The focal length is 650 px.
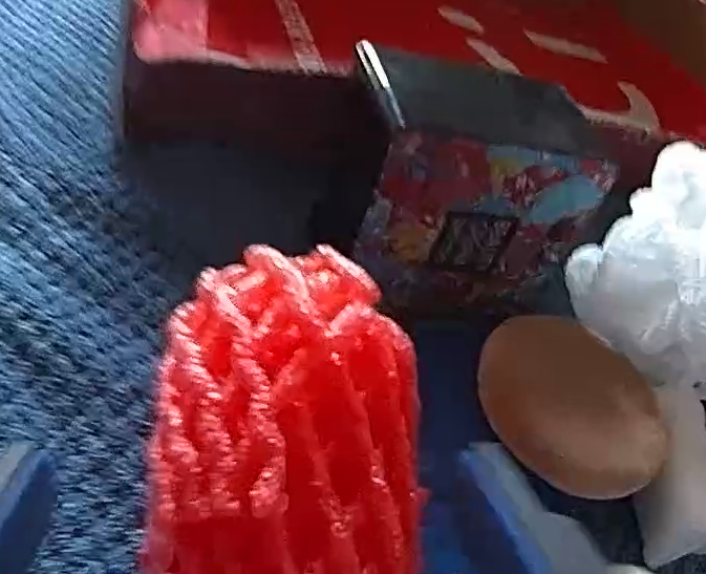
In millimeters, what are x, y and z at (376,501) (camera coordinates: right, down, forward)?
(4, 33, 97)

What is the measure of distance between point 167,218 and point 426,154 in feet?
0.281

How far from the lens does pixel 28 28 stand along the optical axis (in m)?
0.250

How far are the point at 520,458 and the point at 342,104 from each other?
126 millimetres

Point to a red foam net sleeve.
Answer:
(283, 480)

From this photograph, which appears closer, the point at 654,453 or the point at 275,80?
the point at 654,453

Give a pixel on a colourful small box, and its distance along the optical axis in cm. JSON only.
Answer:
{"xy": [483, 206], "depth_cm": 15.3}

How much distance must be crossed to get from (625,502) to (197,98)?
0.171 meters

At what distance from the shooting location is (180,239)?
18.1 cm

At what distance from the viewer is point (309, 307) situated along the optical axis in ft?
0.356

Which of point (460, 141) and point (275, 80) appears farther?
point (275, 80)

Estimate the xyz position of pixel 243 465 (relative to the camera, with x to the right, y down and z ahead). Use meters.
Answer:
(-0.016, 0.028, 0.096)

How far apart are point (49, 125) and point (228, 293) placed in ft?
0.439

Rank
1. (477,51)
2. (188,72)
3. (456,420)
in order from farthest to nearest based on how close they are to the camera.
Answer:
(477,51) > (188,72) > (456,420)

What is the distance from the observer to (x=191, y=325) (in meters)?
0.113

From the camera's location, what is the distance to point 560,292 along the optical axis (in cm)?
21.2

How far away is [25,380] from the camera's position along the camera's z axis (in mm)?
134

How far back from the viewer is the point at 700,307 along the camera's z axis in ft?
0.459

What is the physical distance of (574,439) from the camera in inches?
5.27
